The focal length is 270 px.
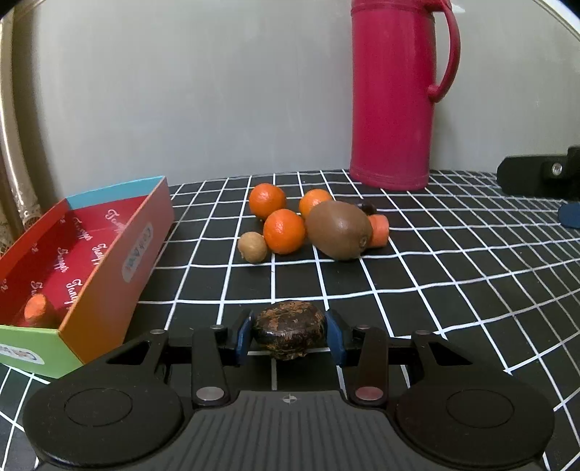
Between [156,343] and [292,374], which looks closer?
[156,343]

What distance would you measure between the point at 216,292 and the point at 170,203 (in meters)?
0.158

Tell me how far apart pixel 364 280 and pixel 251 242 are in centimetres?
10.2

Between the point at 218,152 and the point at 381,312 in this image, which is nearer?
the point at 381,312

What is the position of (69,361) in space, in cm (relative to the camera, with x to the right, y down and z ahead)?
(-13.4, 6.8, 11.3)

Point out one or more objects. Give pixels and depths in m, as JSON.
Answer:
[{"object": "black-and-white checked cloth", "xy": [435, 289], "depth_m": 0.201}, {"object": "small tan fruit", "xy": [253, 247], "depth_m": 0.232}, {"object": "red open box", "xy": [119, 249], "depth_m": 0.173}, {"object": "dark brown wrinkled fruit", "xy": [288, 332], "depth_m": 0.129}, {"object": "tall pink thermos", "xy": [393, 94], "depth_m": 0.303}, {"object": "kiwi", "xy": [339, 230], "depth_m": 0.220}]

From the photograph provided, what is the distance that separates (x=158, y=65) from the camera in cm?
35.4

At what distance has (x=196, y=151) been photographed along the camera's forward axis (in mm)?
450

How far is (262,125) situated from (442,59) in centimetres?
37.6

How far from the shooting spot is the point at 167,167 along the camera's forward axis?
0.461 meters

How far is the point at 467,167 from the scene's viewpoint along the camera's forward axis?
18.75 inches

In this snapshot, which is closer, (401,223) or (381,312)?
(381,312)

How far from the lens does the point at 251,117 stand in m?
0.425

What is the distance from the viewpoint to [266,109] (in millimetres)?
420

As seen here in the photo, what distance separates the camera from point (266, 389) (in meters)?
0.143

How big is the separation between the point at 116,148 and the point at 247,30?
332 millimetres

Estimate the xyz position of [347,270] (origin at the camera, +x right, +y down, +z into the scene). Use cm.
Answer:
(5.1, 1.8, 23.0)

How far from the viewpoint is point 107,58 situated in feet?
1.061
